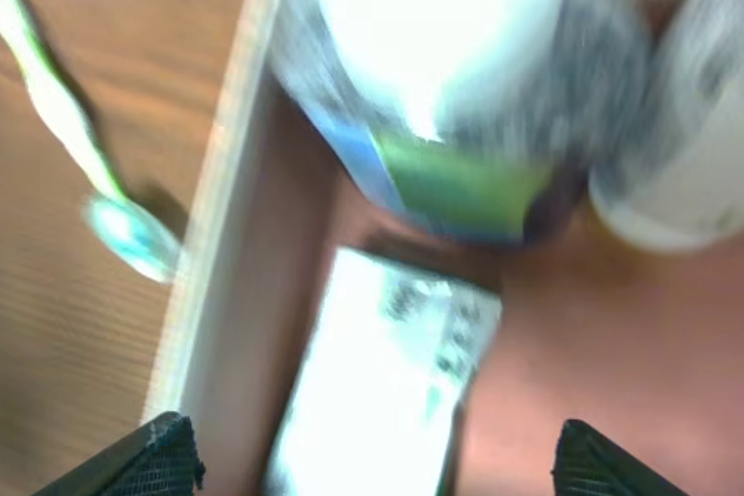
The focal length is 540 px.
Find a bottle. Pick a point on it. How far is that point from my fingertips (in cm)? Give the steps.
Where the fingertips would meet: pixel (366, 462), depth ≈ 9.5 cm
Bottle: pixel (463, 72), depth ≈ 8.7 cm
Ahead = object depth - fingertip depth = 8.7 - 9.5 = -0.8 cm
Right of the fingertips ≈ 1.6 cm
Down from the fingertips ≈ -6.6 cm
Total distance = √(ahead² + right² + down²) = √((-0.8)² + 1.6² + (-6.6)²) = 6.8 cm
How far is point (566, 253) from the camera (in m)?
0.196
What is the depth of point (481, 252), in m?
0.201
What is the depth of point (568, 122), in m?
0.108
